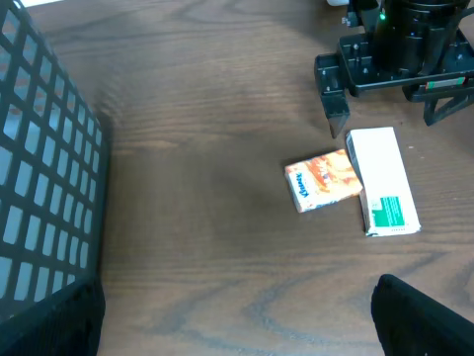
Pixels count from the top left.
the grey basket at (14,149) lateral side relative to the gripper - Left
remaining fingertip advance to the grey basket - 15.1 cm
